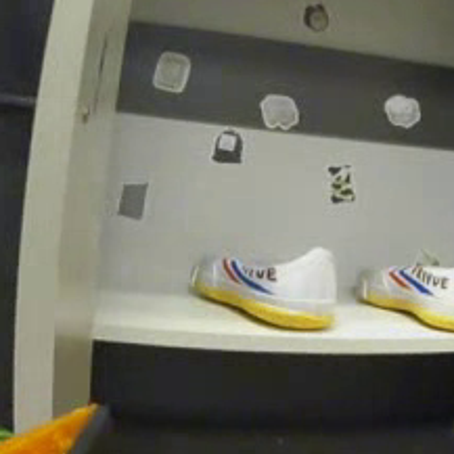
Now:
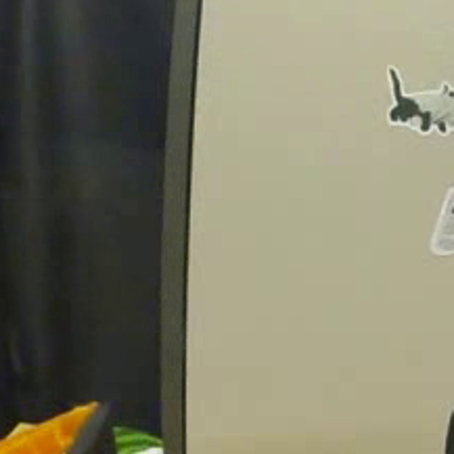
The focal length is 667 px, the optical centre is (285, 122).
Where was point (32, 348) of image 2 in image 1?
out of view
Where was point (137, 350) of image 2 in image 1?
out of view
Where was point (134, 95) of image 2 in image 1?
[7, 108]
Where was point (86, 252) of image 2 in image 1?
out of view
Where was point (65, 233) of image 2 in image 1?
out of view
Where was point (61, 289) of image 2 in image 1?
out of view
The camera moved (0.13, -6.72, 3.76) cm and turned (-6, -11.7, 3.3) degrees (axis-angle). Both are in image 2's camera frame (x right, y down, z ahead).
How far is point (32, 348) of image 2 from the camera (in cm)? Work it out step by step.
Match in image 1: out of view, so can't triangulate
Depth ≈ 101.3 cm
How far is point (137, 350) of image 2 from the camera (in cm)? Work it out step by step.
Match in image 1: out of view, so can't triangulate
Depth ≈ 104.3 cm
